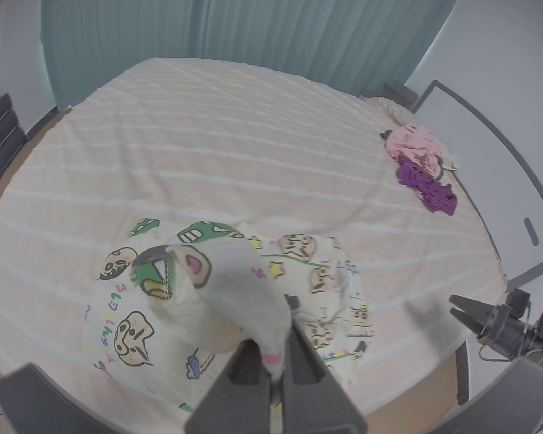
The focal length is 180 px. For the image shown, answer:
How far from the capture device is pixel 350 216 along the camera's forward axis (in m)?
0.34

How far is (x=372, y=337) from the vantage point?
0.20 meters

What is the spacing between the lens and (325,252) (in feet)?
0.76

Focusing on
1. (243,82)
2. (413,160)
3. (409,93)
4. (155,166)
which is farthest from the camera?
(409,93)

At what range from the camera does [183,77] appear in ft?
1.88

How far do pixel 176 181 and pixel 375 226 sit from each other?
40.1 centimetres

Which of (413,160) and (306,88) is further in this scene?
(306,88)

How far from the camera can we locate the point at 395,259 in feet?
1.03

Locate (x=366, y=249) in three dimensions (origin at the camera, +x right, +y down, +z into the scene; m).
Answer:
(0.179, 0.061, 0.306)

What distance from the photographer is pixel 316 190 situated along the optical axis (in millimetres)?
360

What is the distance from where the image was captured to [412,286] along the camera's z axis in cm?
28.8

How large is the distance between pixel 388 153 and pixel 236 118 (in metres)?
0.57

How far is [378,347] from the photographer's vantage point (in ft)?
0.68

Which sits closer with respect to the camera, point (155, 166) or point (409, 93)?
point (155, 166)

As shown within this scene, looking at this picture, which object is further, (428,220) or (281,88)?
(281,88)

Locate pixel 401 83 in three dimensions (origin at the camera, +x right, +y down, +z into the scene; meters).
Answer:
(1.178, -1.242, 1.159)

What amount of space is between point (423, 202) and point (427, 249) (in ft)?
0.69

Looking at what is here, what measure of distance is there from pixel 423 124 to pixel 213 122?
153.3 cm

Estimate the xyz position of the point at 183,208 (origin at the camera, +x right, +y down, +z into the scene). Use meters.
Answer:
(-0.138, -0.014, 0.262)

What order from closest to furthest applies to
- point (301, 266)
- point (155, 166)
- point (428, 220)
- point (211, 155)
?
point (301, 266) < point (155, 166) < point (211, 155) < point (428, 220)

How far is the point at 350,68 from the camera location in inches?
43.78

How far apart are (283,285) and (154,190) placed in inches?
10.05

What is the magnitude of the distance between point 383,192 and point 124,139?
0.65 meters
